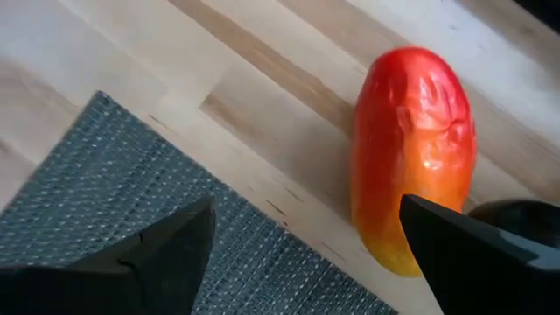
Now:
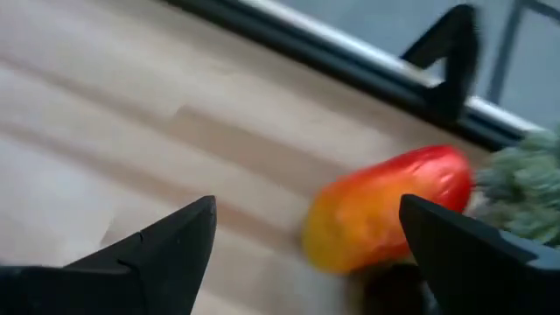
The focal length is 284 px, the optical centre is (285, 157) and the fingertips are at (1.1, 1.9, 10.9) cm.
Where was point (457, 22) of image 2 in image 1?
out of view
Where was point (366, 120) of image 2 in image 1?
[515, 38]
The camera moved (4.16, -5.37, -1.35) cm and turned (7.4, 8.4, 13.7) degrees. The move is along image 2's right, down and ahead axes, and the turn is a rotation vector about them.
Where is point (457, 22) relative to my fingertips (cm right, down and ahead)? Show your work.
Same point in image 1: out of view, so can't triangulate
Depth by eye ≈ 18.7 cm
Right of the camera = (x − centre x) × depth ÷ focal length = (457 − 285) × 18.7 ÷ 284 = 11.3 cm
Down from the camera = (y − centre y) × depth ÷ focal length = (22 − 157) × 18.7 ÷ 284 = -8.9 cm
Offset = (right, down, depth) − fingertips = (11.3, -8.9, 18.7) − (1.1, 1.9, 10.9) = (10.2, -10.8, 7.8) cm
Between the fingers? no
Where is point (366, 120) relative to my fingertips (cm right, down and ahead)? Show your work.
Same point in image 1: (515, 38)
Lens distortion: small
With the camera's turn undone = (515, 38) rotated by (-7.4, -8.4, -13.7) degrees = (419, 48)
Parallax in y = 48 − 120 = -72 px
Pixels from centre = 48 − 157 = -109 px
Depth = (focal length × move down − pixels from centre × move ahead) ÷ parallax = (284 × (-5.37) − (-109) × (-1.35)) ÷ (-72) = (-1525.08 − 147.15) ÷ (-72) = -1672.23 ÷ (-72) = 23.2 cm
Right of the camera = (x − centre x) × depth ÷ focal length = (366 − 285) × 23.2 ÷ 284 = 6.6 cm
Down from the camera = (y − centre y) × depth ÷ focal length = (120 − 157) × 23.2 ÷ 284 = -3.0 cm
Offset = (right, down, depth) − fingertips = (6.6, -3.0, 23.2) − (1.1, 1.9, 10.9) = (5.5, -4.9, 12.3) cm
Between the fingers? no
